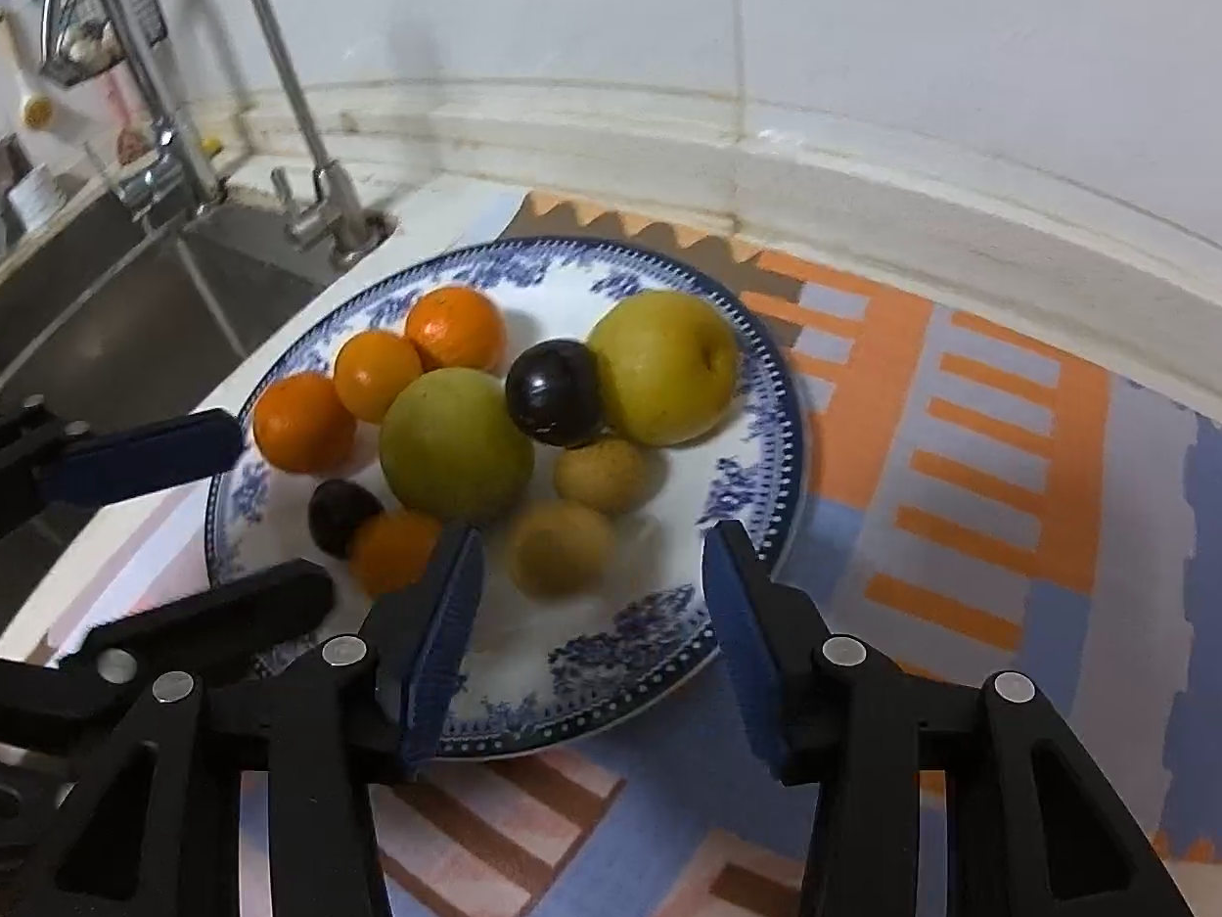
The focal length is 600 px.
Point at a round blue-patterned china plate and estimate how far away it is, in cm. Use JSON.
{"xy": [765, 475], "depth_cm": 17.2}
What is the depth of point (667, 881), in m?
0.107
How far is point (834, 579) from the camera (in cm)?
15.8
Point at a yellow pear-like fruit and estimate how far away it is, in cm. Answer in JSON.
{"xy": [664, 367], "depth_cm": 17.0}
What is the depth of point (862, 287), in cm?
23.4
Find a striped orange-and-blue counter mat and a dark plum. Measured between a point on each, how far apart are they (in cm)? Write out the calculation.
Striped orange-and-blue counter mat: at (1005, 484), depth ≈ 16.5 cm
Dark plum: at (555, 391), depth ≈ 16.3 cm
Gap across the image ≈ 15.1 cm
Depth gap = 16.5 − 16.3 = 0.2 cm
Total distance = √(gap across the image² + depth gap²) = √(15.1² + 0.2²) = 15.1 cm
